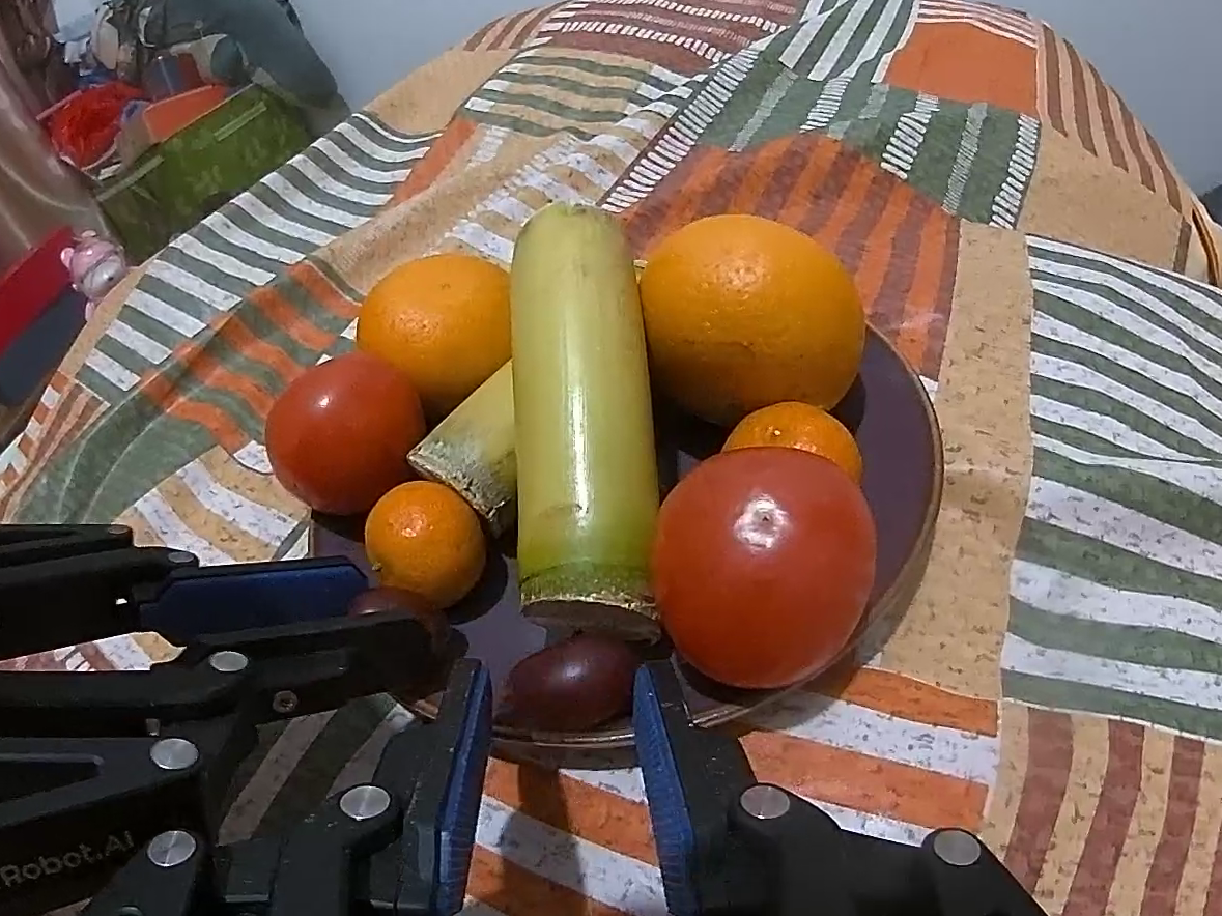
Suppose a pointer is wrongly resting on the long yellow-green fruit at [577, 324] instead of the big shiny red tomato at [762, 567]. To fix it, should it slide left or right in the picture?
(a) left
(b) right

b

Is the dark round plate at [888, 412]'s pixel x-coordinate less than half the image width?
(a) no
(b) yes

a

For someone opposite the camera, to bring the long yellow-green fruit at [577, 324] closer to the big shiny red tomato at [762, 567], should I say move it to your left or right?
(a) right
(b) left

b

